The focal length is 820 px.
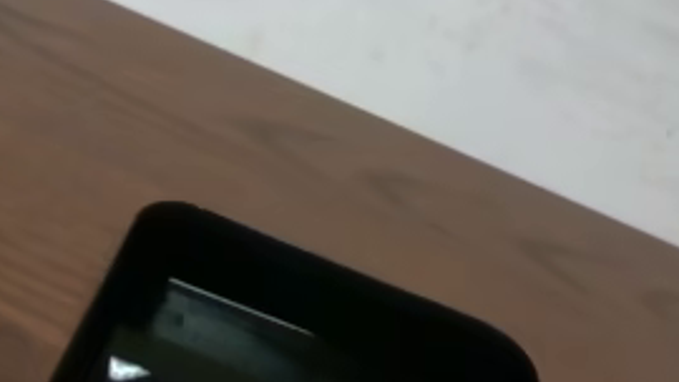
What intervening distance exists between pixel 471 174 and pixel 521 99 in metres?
0.063

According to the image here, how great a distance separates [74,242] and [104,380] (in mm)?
81

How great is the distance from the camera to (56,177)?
1.309ft

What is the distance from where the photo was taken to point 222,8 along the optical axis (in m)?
0.563

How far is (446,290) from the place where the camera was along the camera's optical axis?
470 mm

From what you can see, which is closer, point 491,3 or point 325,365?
point 325,365

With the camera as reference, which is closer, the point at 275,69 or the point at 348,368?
the point at 348,368

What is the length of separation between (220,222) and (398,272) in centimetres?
14.1

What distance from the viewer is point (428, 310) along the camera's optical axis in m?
0.369

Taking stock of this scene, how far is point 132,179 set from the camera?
0.425 meters

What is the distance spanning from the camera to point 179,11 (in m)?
0.566

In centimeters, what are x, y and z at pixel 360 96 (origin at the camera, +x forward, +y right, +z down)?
(59.3, 1.4, -6.8)

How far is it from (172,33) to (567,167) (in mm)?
302

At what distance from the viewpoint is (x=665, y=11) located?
1.803 ft

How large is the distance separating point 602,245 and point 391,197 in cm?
17.8

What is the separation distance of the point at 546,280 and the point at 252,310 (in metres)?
0.231

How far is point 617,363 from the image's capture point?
48.5 centimetres

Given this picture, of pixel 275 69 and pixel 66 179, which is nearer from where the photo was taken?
pixel 66 179

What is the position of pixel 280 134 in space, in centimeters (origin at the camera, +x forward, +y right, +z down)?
(52.5, -3.9, -3.6)

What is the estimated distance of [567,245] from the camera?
1.892 feet

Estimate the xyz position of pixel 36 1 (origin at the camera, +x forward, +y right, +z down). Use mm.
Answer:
(527, -202, -126)
